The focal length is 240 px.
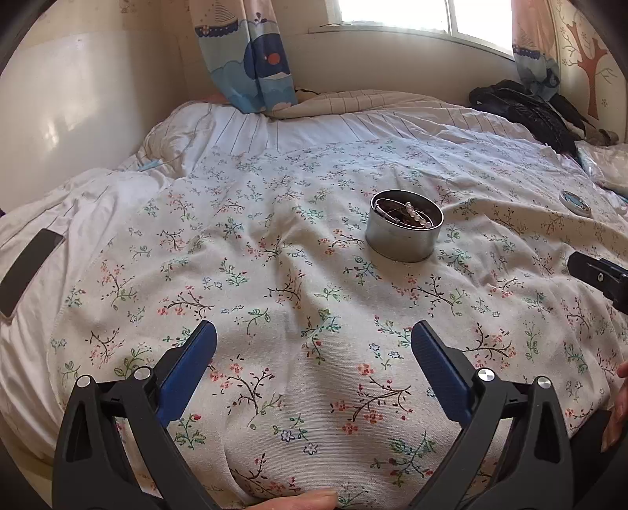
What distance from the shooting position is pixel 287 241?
0.313 meters

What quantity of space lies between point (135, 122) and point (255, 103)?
0.493 m

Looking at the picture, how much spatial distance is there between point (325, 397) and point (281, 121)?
94.0 cm

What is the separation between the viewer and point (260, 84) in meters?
0.788

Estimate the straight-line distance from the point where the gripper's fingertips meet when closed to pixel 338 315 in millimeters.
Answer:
75

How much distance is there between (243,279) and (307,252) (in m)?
0.085

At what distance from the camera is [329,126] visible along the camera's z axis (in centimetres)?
72.8

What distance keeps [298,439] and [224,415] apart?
5.7 centimetres

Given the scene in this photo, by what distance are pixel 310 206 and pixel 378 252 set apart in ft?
0.441

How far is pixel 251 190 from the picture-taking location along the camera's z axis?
1.414 ft

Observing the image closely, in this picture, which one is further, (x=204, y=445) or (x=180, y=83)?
(x=180, y=83)

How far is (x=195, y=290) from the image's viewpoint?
24.3 cm

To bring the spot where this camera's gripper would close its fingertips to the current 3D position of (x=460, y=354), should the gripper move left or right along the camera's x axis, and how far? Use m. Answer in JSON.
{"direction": "right", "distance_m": 0.058}

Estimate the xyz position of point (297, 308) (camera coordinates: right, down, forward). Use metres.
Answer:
(-0.014, 0.052, 0.231)

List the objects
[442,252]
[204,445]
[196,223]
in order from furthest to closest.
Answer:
1. [196,223]
2. [442,252]
3. [204,445]

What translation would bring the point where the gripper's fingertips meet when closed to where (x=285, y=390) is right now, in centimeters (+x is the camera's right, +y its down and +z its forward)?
(-1.9, 6.6, 3.0)

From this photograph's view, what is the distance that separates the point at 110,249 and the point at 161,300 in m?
0.123

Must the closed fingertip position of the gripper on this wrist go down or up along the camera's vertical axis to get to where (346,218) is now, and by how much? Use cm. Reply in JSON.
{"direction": "up", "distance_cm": 8.7}

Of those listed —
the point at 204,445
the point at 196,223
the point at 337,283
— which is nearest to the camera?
the point at 204,445

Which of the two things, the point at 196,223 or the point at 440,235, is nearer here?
the point at 440,235

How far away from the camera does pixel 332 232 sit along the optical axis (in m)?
0.316

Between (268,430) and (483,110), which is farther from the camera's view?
(483,110)

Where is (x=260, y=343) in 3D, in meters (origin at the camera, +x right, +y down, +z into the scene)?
(-0.046, 0.079, 0.206)

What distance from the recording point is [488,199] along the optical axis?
11.77 inches

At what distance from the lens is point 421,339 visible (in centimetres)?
9.7

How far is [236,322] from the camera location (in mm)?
209

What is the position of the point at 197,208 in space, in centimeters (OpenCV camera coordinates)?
(-21.3, -8.9, 41.1)
